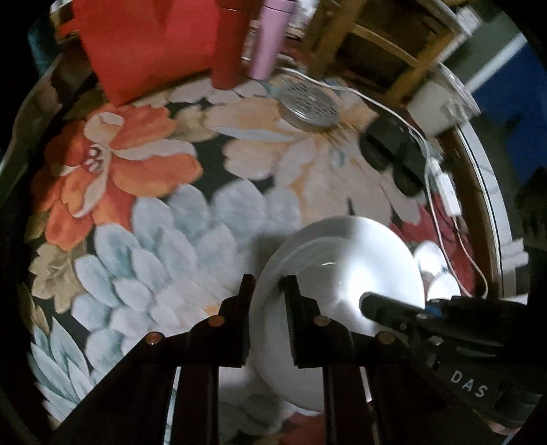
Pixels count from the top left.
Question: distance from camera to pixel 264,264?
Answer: Approx. 293 mm

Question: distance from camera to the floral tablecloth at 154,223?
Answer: Approx. 266 mm

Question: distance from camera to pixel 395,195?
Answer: Approx. 406 mm

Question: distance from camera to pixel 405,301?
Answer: Approx. 111 mm

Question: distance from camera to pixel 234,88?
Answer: Approx. 378 mm

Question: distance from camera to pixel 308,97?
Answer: Approx. 375 mm

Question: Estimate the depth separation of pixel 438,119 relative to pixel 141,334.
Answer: Approx. 273 mm

